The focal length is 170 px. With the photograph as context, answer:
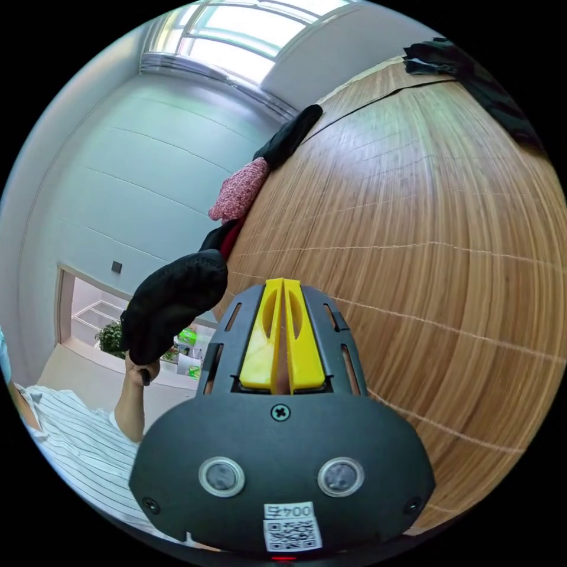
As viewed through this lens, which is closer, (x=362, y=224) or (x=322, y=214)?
(x=362, y=224)

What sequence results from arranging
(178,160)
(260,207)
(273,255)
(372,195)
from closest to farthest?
(372,195) < (273,255) < (260,207) < (178,160)

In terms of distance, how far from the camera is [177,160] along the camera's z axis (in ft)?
4.70

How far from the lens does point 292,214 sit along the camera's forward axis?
43.3cm

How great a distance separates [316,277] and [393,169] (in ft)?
0.78

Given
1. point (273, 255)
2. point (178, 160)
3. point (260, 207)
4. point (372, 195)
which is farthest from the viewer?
point (178, 160)

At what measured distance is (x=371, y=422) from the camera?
0.130 ft

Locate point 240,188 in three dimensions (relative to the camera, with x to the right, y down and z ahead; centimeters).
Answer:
(-25.1, -58.9, 86.3)

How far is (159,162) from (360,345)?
2.53m

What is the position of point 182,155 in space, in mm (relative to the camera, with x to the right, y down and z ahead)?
(-1246, -1661, 1441)

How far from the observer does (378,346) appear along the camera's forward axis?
0.15m

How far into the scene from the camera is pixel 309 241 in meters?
0.33

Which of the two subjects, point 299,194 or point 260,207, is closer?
point 299,194

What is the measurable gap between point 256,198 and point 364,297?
0.95 m

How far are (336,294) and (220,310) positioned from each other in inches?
22.62

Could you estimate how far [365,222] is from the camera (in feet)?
0.74

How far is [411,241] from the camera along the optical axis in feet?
0.52

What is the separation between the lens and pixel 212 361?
0.222 feet

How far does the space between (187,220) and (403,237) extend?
6.912 feet

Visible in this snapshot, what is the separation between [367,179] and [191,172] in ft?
7.23

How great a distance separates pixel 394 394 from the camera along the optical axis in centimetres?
12.0

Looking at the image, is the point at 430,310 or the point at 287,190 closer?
the point at 430,310

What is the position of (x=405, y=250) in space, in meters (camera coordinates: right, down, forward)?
(0.146, -0.044, 0.162)
